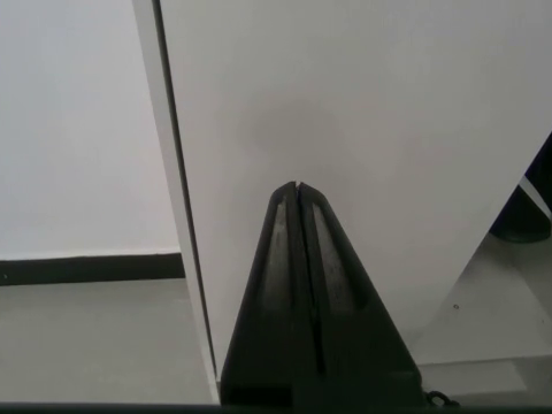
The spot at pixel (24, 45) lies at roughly 0.390 metres from the camera.
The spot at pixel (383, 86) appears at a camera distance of 0.182 metres.
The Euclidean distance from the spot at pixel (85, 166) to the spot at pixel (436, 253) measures 0.439 metres.
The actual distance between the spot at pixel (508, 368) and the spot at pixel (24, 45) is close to 0.751 metres.
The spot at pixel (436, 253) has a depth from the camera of 0.288 metres.
